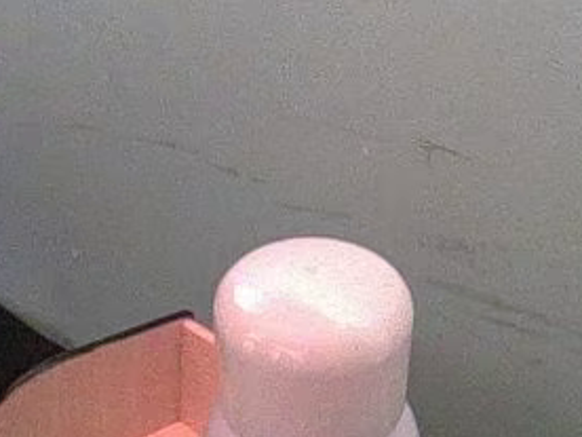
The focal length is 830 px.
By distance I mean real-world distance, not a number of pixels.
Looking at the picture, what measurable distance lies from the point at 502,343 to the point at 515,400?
0.026 m

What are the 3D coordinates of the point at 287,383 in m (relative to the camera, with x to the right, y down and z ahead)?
(-0.001, 0.025, 0.126)

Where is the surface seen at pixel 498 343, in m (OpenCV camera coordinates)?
(0.089, 0.053, 0.359)

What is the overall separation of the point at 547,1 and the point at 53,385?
241mm

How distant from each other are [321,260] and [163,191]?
36.4 centimetres

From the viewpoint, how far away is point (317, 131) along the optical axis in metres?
0.398

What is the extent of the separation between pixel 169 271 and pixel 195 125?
0.324 feet

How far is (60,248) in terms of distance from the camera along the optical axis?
23.13 inches

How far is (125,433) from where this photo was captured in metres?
0.369

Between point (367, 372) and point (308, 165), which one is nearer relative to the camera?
point (367, 372)

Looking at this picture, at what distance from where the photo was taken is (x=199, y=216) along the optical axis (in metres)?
0.474

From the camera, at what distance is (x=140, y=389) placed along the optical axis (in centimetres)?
36.7

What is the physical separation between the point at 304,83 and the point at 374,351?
28.3 cm

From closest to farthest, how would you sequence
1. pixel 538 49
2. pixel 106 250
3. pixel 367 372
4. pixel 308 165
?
pixel 367 372 → pixel 538 49 → pixel 308 165 → pixel 106 250

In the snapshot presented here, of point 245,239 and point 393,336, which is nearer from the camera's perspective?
point 393,336

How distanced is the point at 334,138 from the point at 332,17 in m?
0.055

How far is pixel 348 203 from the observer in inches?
15.60

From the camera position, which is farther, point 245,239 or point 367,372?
point 245,239

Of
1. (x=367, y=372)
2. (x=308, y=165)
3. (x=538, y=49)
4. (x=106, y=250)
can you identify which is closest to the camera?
(x=367, y=372)

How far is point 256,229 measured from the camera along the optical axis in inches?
17.49

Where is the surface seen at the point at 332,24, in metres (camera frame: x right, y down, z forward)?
(0.018, -0.088, 0.376)

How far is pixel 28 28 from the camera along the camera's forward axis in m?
0.544

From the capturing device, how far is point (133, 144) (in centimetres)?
49.9
